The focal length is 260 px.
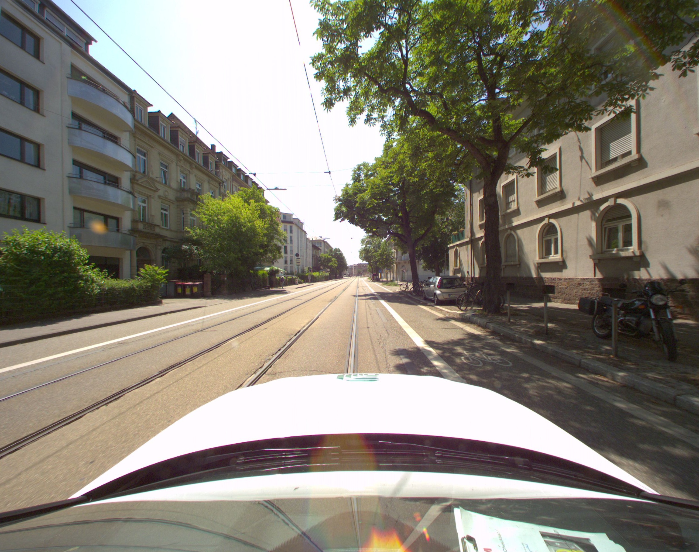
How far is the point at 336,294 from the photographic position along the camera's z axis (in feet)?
65.2

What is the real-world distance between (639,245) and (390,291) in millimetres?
16732

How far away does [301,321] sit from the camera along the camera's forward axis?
8.44m

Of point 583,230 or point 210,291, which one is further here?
point 210,291

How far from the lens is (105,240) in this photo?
1643cm

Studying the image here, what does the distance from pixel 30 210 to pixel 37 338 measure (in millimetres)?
12267

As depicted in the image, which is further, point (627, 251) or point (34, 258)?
point (34, 258)

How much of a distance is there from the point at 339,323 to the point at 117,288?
1173 centimetres

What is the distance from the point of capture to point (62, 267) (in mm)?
9885

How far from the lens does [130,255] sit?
64.1 feet

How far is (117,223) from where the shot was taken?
18.8 m

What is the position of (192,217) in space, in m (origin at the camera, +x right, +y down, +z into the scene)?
(-16.21, -5.66, 26.13)

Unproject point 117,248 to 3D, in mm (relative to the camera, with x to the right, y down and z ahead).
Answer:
(-16827, -1844, 18554)

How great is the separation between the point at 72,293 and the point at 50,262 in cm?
144

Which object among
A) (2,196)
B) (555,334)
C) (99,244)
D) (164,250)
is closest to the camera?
(555,334)

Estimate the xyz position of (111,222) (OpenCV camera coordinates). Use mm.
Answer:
(-17203, -3610, 18545)

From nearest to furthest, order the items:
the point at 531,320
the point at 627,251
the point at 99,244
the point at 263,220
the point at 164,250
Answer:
the point at 531,320, the point at 627,251, the point at 99,244, the point at 164,250, the point at 263,220

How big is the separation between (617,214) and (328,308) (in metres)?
11.2

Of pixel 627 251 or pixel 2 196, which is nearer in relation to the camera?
pixel 627 251

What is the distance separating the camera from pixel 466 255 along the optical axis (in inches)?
836

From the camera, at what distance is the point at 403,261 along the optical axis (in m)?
56.4

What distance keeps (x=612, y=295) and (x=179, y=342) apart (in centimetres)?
952

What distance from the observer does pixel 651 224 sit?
7.88 m
